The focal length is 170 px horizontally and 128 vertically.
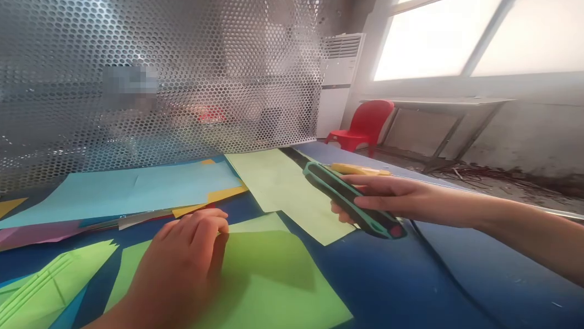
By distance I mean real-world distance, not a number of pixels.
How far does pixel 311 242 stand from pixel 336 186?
0.331ft

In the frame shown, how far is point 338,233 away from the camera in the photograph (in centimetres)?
25.6

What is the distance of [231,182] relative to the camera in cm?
34.0

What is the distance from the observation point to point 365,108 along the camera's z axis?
6.830 ft

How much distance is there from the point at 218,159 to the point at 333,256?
0.37 meters

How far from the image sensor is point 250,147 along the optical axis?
53.8 cm

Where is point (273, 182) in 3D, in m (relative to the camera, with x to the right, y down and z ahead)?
(-0.040, 0.049, 0.363)

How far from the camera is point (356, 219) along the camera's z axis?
23.6 centimetres

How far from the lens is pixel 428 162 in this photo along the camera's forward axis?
2186 mm

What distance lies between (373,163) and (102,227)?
1.879ft

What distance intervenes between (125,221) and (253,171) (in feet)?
0.85

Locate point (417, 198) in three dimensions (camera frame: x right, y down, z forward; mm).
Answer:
(115, 42, 206)

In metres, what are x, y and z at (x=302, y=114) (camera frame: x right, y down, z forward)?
(0.029, -0.222, 0.602)

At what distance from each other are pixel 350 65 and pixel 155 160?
272.7cm

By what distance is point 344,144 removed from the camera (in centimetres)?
217.7

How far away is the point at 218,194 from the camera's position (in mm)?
300

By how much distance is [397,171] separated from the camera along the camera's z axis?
18.21 inches

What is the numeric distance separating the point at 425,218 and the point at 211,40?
1038 millimetres
